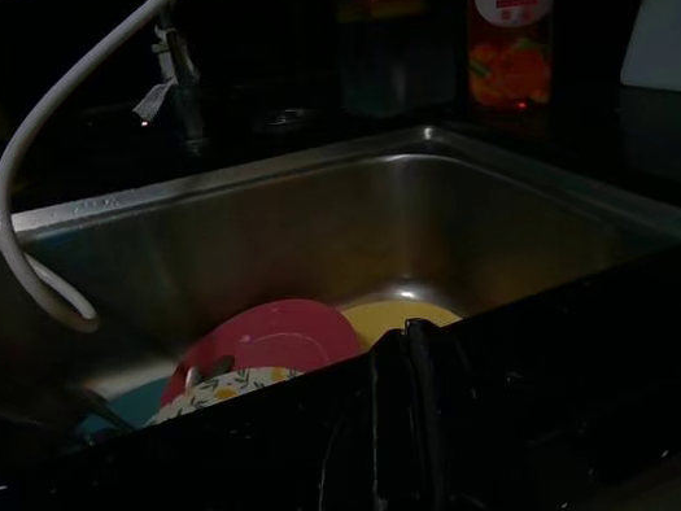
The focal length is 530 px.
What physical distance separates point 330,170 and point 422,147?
4.23 inches

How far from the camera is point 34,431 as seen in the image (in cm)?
46.4

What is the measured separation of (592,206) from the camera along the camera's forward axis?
399 mm

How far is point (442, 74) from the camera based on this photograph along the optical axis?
24.61 inches

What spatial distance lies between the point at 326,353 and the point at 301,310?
71 millimetres

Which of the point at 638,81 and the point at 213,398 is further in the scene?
the point at 638,81

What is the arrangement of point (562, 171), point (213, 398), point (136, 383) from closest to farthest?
point (562, 171), point (213, 398), point (136, 383)

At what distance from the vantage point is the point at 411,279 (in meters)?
0.622

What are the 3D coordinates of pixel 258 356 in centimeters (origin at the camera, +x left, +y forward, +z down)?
(8.7, 56.4, 10.7)

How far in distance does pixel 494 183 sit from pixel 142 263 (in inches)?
14.14

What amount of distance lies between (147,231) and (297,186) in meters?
0.159

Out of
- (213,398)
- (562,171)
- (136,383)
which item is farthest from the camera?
(136,383)

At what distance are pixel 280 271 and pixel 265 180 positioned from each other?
10.5 cm

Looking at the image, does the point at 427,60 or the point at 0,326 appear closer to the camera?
the point at 0,326

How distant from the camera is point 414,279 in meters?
0.620

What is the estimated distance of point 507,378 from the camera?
183mm

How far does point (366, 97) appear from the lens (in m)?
0.612

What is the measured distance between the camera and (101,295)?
0.542 m

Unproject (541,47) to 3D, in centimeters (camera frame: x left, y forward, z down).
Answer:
(-20.7, 53.6, -21.4)

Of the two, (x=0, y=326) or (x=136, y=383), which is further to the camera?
(x=136, y=383)

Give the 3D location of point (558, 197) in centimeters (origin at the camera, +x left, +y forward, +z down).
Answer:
(-17.9, 42.6, -4.8)

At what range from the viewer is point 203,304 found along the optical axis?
585mm

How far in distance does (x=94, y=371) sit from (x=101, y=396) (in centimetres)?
2.7
